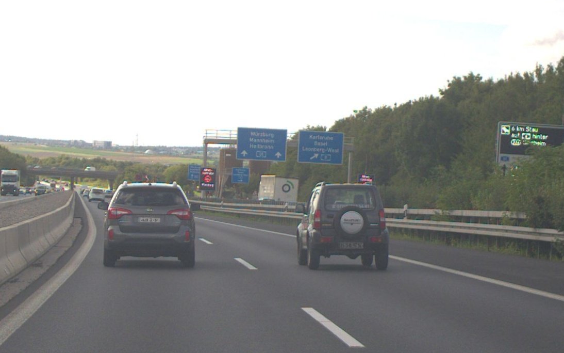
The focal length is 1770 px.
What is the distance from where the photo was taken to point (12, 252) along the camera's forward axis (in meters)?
29.8

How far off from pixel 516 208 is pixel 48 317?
107ft

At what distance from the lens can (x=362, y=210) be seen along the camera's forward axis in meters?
33.8

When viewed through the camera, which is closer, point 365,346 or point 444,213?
point 365,346

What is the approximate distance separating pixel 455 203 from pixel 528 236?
8915 mm

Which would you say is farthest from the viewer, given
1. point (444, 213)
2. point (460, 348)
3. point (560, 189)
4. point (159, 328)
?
point (444, 213)

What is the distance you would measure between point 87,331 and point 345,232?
1507 centimetres

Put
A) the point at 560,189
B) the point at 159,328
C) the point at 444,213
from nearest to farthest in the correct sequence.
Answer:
1. the point at 159,328
2. the point at 560,189
3. the point at 444,213

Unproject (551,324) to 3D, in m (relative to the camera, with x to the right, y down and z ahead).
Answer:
(3.11, 1.70, 20.57)

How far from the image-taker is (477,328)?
19813 millimetres

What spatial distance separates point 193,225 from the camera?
3368cm

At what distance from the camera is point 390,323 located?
20.8 metres

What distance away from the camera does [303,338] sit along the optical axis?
1833cm

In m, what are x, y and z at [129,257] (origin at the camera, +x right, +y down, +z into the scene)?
(-2.94, 1.55, 33.89)

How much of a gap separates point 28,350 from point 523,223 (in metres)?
34.1

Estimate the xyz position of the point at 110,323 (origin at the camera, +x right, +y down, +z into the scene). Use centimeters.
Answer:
(-199, 169, 2040)

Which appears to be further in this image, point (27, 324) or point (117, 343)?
point (27, 324)

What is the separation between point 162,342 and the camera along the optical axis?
58.5 ft

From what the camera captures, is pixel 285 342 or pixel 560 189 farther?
pixel 560 189

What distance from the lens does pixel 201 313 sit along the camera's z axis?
2224cm

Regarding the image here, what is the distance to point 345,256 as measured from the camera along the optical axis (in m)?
34.1

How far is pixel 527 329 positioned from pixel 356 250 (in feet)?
47.0

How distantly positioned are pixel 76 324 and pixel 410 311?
15.9 ft
